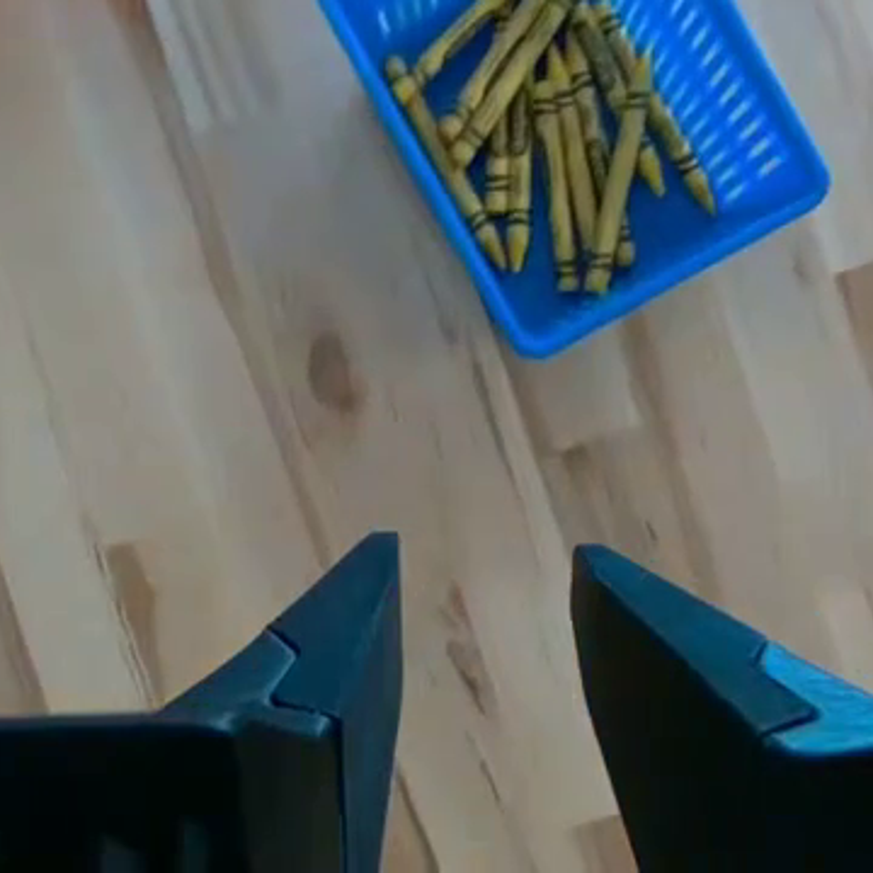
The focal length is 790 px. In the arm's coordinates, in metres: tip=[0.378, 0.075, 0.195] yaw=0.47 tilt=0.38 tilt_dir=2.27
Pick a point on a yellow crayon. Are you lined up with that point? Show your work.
Yellow crayon: pixel (636, 117)
Where the gripper would land: (506, 491)
Offset right in the picture ≈ 0.048 m
Offset up in the picture ≈ 0.139 m
Picture right, in the arm's axes = (cos(yaw), sin(yaw)) = (cos(0.47), sin(0.47)) = (0.892, 0.453)
Picture up, in the arm's axes = (-sin(yaw), cos(yaw)) = (-0.453, 0.892)
Move = offset right · picture right + offset up · picture up = 0.048 · (0.892, 0.453) + 0.139 · (-0.453, 0.892) = (-0.020, 0.146) m
Target = tip + move = (0.378, 0.075) + (-0.020, 0.146) = (0.358, 0.221) m
Length of the move = √((-0.020)² + 0.146²) = 0.147 m
Lined up (within 0.02 m)? 0.147 ≥ 0.02, so no
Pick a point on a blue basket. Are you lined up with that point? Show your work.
Blue basket: pixel (716, 81)
Where the gripper would land: (506, 491)
Offset right in the picture ≈ 0.072 m
Offset up in the picture ≈ 0.143 m
Picture right, in the arm's axes = (cos(yaw), sin(yaw)) = (cos(0.47), sin(0.47)) = (0.892, 0.453)
Picture up, in the arm's axes = (-sin(yaw), cos(yaw)) = (-0.453, 0.892)
Move = offset right · picture right + offset up · picture up = 0.072 · (0.892, 0.453) + 0.143 · (-0.453, 0.892) = (-0.001, 0.160) m
Target = tip + move = (0.378, 0.075) + (-0.001, 0.160) = (0.377, 0.235) m
Length of the move = √((-0.001)² + 0.160²) = 0.160 m
Lined up (within 0.02 m)? 0.160 ≥ 0.02, so no
